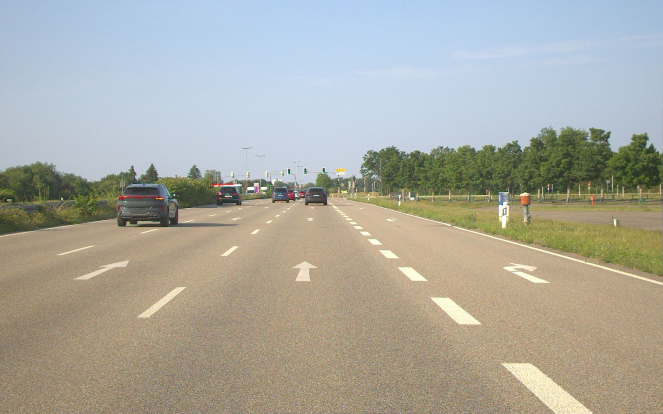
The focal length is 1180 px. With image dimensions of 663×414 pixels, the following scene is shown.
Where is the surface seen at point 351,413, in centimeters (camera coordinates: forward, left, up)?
(792, -14, -140)

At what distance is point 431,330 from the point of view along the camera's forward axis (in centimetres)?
1242

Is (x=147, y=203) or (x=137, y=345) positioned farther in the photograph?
(x=147, y=203)

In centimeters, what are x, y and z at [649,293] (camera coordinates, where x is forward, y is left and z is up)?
(1689, -457, -128)

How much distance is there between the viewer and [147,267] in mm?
21333

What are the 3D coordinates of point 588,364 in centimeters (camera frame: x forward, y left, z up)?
(1020, -223, -139)

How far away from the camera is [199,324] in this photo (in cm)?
1294

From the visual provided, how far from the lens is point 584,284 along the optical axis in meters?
18.6

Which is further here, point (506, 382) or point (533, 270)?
point (533, 270)

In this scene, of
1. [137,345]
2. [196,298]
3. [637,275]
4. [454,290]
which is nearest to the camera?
[137,345]

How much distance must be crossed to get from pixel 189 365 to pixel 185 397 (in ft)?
5.30

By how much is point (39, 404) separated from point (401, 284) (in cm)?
1043

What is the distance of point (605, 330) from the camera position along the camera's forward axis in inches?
495

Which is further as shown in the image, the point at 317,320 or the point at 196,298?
the point at 196,298

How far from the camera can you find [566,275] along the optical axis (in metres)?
20.2

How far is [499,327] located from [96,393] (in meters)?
5.44

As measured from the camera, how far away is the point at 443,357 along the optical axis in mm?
10482

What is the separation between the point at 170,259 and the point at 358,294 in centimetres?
804

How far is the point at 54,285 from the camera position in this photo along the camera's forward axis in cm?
1759

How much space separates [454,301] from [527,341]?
3.88 meters

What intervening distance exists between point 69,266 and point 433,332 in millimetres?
10635

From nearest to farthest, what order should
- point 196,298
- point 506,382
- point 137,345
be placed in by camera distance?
point 506,382 → point 137,345 → point 196,298

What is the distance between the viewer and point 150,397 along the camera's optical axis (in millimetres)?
8531
